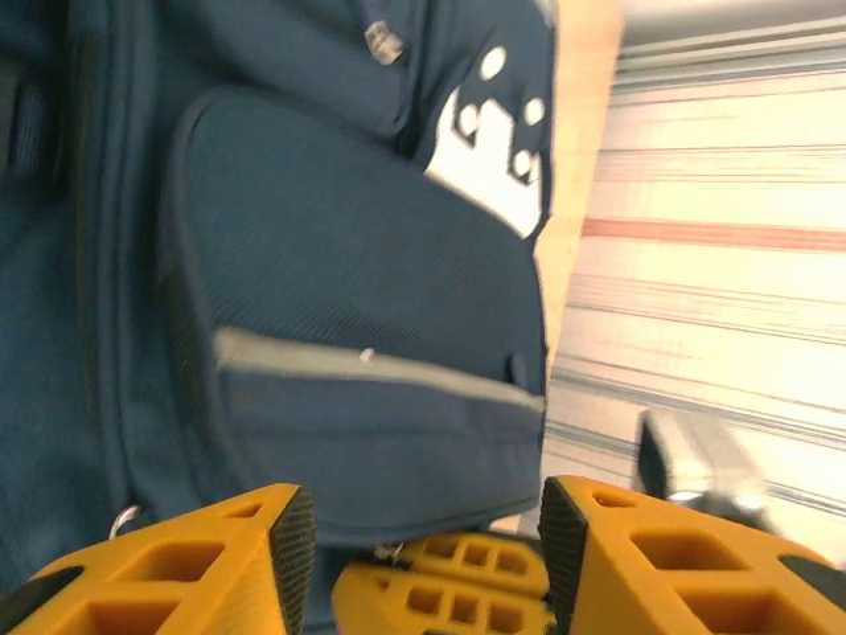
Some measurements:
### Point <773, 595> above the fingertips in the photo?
Nope.

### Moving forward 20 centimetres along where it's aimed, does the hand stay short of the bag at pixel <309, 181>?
Nope.

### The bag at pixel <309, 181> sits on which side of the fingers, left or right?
Confirmed: left.

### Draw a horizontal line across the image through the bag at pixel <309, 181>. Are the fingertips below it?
Yep.

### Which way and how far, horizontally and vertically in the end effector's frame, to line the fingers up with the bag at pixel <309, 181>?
Go 4.1 centimetres left and 3.3 centimetres up.

